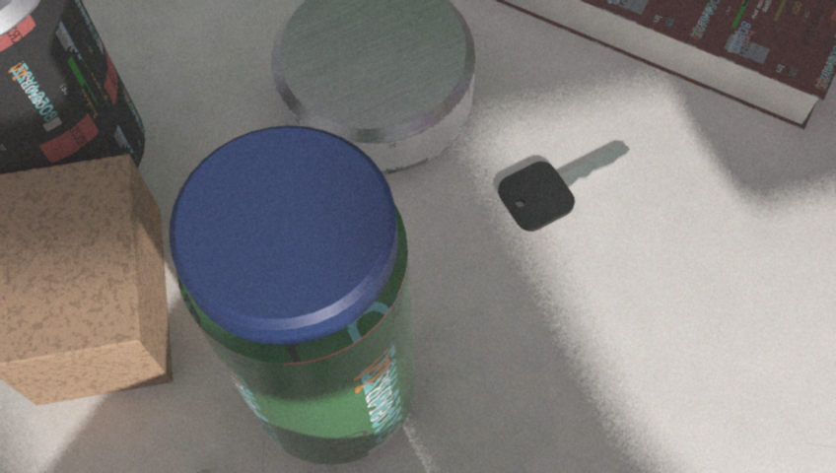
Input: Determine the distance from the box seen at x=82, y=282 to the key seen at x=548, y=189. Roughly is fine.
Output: 19 cm
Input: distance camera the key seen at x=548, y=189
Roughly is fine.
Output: 41 cm
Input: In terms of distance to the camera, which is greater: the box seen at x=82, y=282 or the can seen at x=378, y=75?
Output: the can
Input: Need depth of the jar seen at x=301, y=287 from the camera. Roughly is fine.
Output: 24 cm
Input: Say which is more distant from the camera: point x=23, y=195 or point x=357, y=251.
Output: point x=23, y=195
